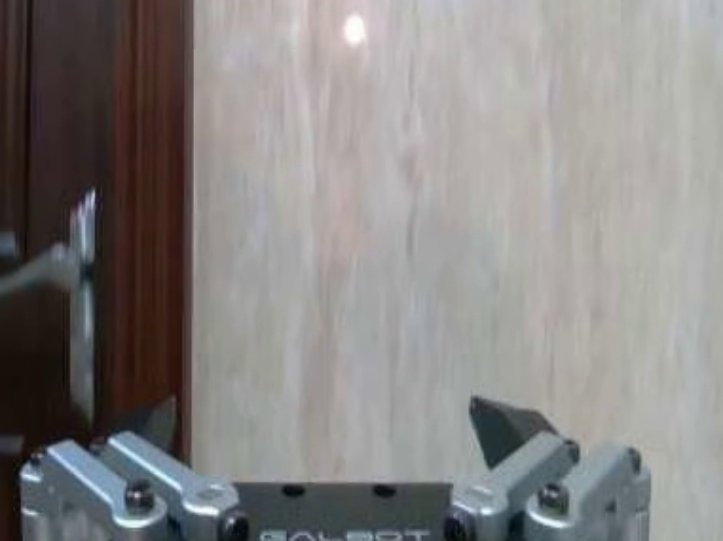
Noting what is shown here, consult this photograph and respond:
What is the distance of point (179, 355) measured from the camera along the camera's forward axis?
428 mm

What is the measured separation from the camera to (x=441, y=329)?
1.473ft

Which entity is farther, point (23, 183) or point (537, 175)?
point (23, 183)

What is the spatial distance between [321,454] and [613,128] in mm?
265

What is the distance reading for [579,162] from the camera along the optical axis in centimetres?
44.1

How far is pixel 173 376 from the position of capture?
1.410 feet

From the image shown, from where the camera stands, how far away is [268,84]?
44.9 cm

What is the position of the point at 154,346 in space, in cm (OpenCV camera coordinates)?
(-15.0, 4.1, 43.7)

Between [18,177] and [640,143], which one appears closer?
[640,143]

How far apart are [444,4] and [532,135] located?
0.093 m

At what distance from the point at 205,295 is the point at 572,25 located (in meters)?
0.297

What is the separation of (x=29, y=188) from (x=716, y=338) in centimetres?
57.8

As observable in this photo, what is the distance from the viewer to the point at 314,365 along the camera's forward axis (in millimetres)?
453

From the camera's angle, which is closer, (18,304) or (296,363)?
(296,363)

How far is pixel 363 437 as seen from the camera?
45.4 centimetres

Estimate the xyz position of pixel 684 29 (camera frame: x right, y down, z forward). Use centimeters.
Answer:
(21.5, -12.3, 43.6)

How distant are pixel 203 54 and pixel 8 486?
0.383m

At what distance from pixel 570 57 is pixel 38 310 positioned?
1.620ft

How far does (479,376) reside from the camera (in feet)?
1.473

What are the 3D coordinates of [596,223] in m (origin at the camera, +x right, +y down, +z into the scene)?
(0.158, -0.026, 0.442)

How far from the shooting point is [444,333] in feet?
1.473
